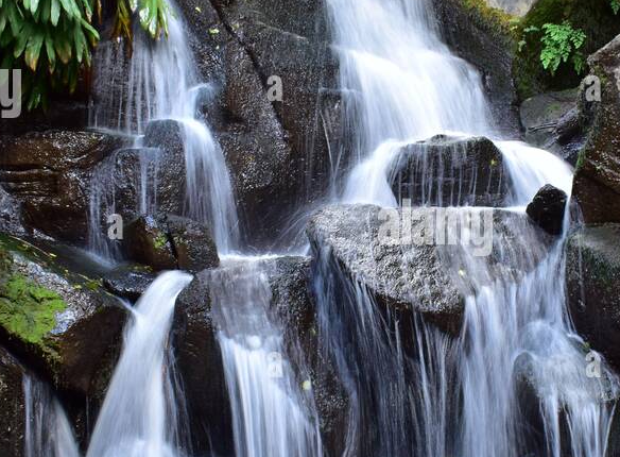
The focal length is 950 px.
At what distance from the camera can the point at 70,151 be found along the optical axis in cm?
814

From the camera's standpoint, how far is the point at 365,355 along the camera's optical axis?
22.4 feet

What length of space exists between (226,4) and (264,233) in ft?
8.03

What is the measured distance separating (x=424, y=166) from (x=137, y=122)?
100.0 inches

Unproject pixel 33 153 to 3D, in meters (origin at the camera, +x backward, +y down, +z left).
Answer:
(-8.16, -0.60, 2.23)

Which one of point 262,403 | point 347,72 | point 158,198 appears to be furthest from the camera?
point 347,72

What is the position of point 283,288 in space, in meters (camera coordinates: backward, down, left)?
(-6.95, 0.44, 0.18)

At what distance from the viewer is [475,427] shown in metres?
6.63

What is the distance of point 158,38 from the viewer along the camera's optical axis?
885 centimetres

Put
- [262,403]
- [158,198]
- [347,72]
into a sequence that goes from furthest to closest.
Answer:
[347,72] → [158,198] → [262,403]

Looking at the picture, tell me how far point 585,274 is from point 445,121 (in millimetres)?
3435

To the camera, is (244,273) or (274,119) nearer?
(244,273)

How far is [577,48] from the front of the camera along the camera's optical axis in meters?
10.0

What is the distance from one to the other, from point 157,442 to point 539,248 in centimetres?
317

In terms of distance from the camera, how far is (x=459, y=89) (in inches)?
395

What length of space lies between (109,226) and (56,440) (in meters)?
1.92

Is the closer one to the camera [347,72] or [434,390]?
[434,390]

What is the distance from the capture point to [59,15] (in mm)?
7520

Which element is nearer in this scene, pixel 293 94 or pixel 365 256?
pixel 365 256

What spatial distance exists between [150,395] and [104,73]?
314cm

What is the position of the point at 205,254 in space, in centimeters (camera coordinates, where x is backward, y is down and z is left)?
(-756, 21, 80)

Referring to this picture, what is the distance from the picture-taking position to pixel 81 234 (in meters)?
7.99

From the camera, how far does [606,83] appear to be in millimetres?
6829
